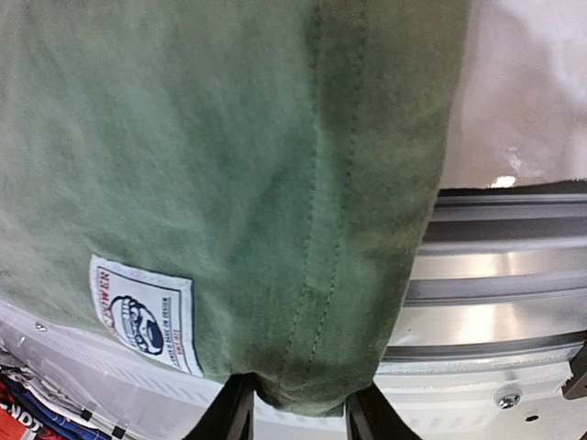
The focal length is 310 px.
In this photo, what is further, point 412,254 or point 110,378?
point 110,378

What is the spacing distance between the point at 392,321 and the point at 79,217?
9.2cm

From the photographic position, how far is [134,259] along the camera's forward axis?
8.2cm

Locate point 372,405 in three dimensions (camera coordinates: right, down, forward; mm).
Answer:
(19, 46, 67)

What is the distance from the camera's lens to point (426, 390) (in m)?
0.097

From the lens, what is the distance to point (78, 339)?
155 millimetres

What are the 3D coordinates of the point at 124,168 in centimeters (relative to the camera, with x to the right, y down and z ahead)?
(-4.0, -1.2, 6.6)

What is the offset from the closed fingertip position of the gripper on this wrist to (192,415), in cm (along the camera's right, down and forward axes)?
(-7.6, 9.1, 9.6)

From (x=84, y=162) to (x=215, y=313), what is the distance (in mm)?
54

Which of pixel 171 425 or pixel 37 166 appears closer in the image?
pixel 37 166

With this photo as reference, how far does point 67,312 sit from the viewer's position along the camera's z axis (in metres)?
0.108

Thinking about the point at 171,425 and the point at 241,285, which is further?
the point at 171,425

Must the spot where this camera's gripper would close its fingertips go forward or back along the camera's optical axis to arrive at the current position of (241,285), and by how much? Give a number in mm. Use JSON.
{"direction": "back", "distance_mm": 17}

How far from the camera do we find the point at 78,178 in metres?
0.071

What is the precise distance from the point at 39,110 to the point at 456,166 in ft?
0.334

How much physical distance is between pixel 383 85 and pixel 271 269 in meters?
0.046

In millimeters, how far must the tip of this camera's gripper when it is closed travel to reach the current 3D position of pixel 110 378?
191

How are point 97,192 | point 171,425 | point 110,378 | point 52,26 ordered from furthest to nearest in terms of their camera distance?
point 171,425, point 110,378, point 97,192, point 52,26

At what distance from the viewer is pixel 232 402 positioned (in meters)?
0.070

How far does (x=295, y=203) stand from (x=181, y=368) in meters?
0.072

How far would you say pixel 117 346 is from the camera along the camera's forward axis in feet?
0.448

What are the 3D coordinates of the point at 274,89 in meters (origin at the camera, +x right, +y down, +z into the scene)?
(-0.003, -0.022, 0.049)

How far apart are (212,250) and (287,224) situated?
0.022 m

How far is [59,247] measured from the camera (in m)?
0.088

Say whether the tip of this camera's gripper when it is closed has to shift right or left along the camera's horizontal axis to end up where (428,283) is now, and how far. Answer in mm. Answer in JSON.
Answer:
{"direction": "right", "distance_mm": 30}

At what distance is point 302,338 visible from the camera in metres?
0.078

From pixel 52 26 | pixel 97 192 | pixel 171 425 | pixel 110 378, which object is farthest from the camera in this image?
pixel 171 425
